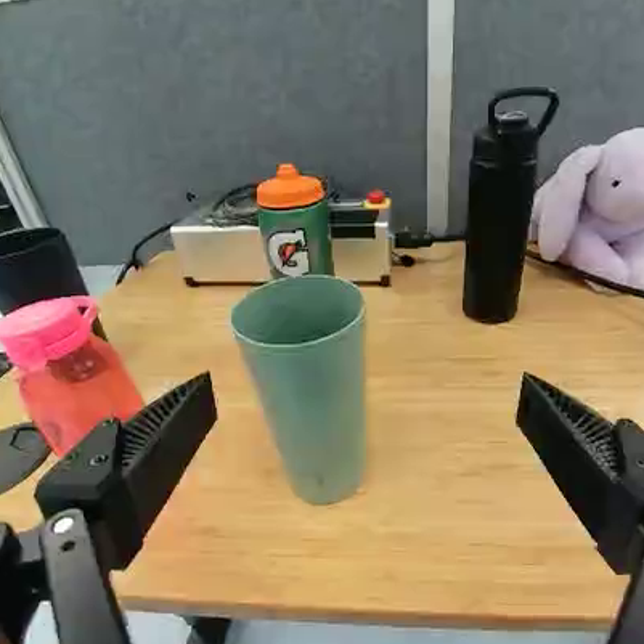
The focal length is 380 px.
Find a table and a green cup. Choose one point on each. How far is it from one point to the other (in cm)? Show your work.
Table: pixel (464, 543), depth ≈ 26.8 cm
Green cup: pixel (302, 408), depth ≈ 24.0 cm
Difference across the image ≈ 15.1 cm
Depth difference = 26.8 - 24.0 = 2.8 cm
Distance = √(difference across the image² + depth difference²) = √(15.1² + 2.8²) = 15.4 cm
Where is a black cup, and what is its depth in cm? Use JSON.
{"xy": [31, 272], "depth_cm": 37.9}
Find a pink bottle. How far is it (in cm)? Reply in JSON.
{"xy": [82, 384], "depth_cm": 26.3}
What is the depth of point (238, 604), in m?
0.25
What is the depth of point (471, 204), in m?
0.44
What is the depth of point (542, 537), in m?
0.27
